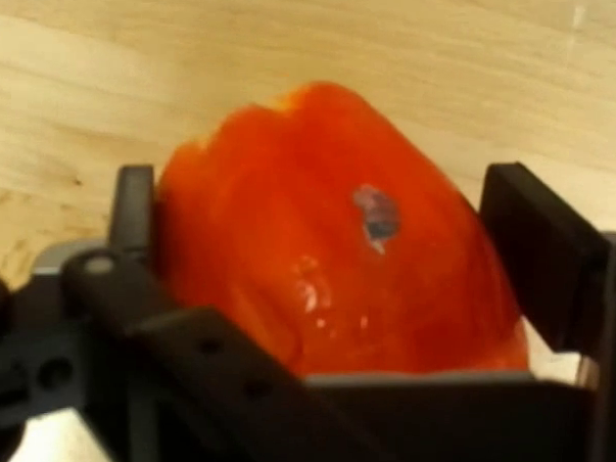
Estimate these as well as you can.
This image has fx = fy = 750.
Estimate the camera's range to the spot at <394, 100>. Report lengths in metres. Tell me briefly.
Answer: Measured from the camera, the spot at <394, 100> is 0.196 metres away.
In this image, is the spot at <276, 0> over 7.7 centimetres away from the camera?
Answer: yep
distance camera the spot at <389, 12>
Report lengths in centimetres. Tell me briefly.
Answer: The spot at <389, 12> sits 19.1 centimetres from the camera.
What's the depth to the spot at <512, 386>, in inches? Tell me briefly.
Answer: The distance from the camera to the spot at <512, 386> is 3.8 inches.
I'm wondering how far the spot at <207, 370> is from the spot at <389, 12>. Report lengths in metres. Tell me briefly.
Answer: The straight-line distance between the spot at <389, 12> and the spot at <207, 370> is 0.133 metres.
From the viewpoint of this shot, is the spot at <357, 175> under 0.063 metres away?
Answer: nope
